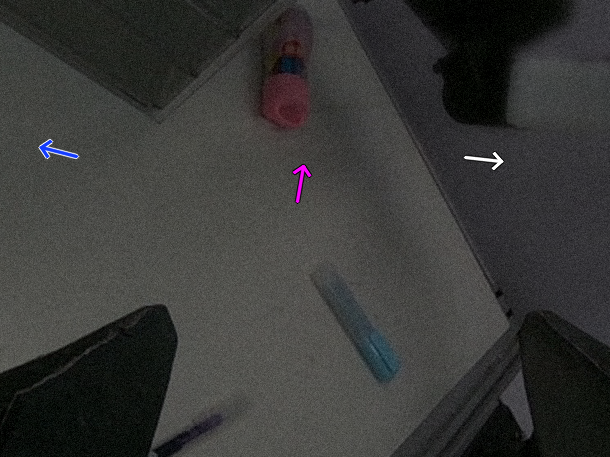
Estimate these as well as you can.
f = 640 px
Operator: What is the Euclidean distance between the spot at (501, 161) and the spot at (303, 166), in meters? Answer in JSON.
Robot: {"value_m": 0.311}
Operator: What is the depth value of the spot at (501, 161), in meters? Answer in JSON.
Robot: {"value_m": 0.796}
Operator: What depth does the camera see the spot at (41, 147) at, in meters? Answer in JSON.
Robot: {"value_m": 0.434}
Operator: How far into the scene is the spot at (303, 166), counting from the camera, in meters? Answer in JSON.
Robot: {"value_m": 0.614}
